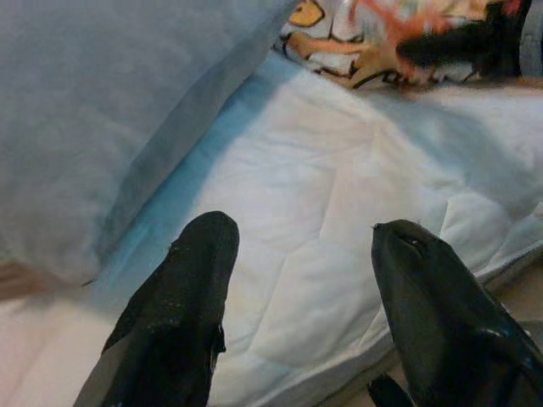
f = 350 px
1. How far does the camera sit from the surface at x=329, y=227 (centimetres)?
30.6
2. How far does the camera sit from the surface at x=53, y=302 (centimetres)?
24.8
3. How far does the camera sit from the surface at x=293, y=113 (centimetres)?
37.5
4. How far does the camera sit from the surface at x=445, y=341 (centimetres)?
6.3
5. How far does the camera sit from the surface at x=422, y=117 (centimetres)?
37.4
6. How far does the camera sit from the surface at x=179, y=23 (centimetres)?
24.8
